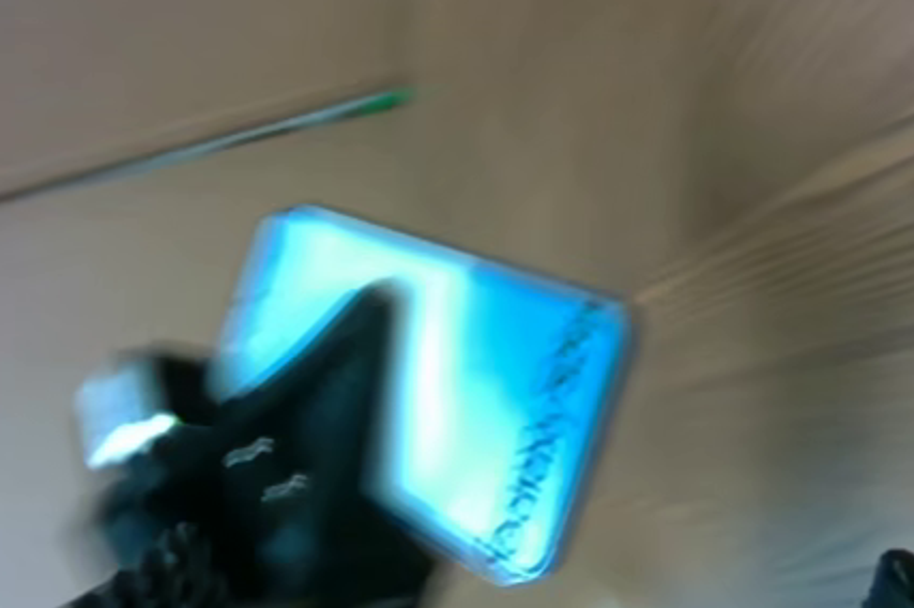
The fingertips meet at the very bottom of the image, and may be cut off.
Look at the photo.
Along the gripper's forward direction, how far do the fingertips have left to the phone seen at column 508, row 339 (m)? 0.096
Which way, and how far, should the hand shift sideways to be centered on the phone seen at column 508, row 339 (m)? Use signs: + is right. -0.013
